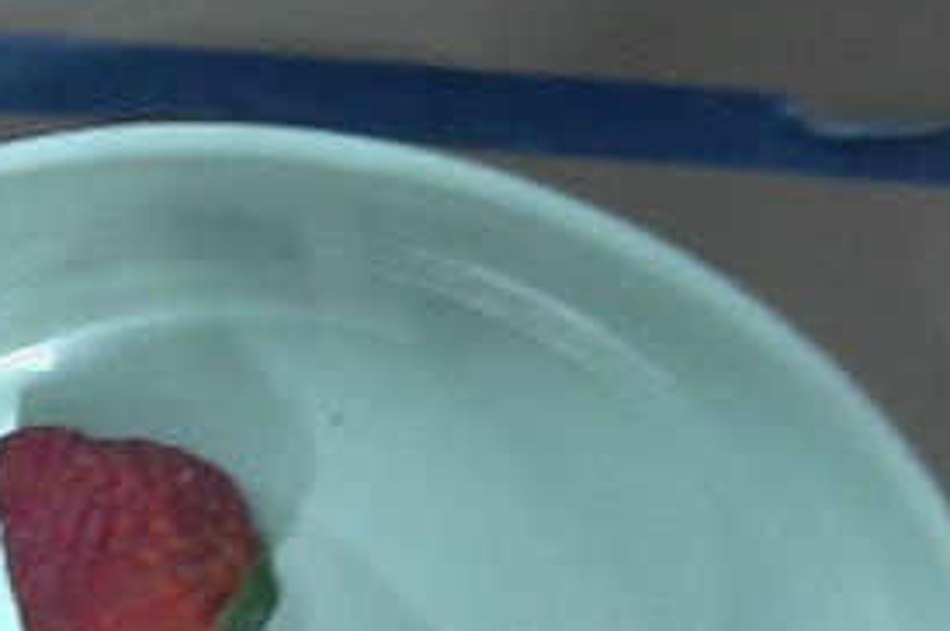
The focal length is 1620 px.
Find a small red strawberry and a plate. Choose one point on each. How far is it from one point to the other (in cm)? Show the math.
Small red strawberry: at (140, 573), depth ≈ 19.3 cm
Plate: at (542, 462), depth ≈ 20.4 cm
Offset across the image ≈ 5.1 cm
Depth offset = 20.4 − 19.3 = 1.1 cm
Distance = √(offset across the image² + depth offset²) = √(5.1² + 1.1²) = 5.2 cm
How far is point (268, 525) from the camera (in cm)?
21.1
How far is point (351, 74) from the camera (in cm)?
19.0
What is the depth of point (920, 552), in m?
0.19
